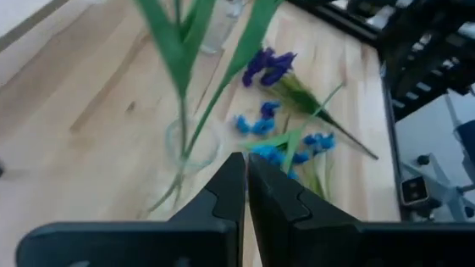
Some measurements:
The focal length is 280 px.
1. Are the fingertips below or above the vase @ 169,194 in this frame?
Above
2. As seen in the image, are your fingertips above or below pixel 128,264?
Above
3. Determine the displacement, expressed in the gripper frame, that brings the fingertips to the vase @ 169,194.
Left 7.0 centimeters, down 13.2 centimeters and forward 16.4 centimeters
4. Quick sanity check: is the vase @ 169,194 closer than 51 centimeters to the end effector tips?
Yes
